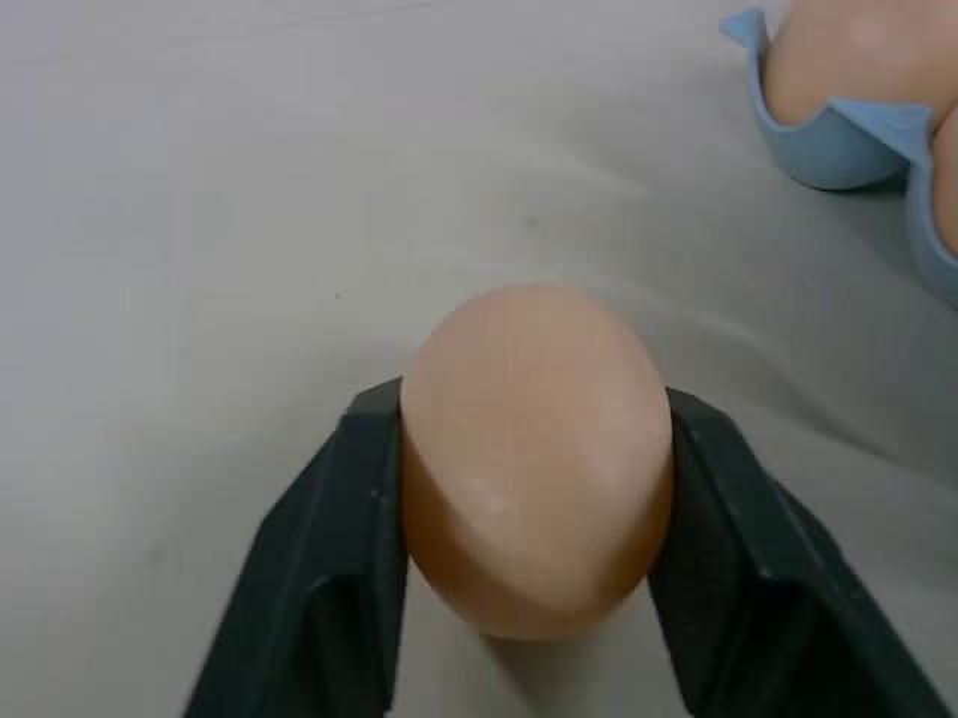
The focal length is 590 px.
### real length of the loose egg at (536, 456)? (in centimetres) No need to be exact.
The actual length of the loose egg at (536, 456) is close to 5 centimetres.

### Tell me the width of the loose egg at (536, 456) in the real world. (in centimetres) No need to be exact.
The breadth of the loose egg at (536, 456) is about 3 centimetres.

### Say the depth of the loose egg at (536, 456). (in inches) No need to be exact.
The range from the camera to the loose egg at (536, 456) is 3 inches.

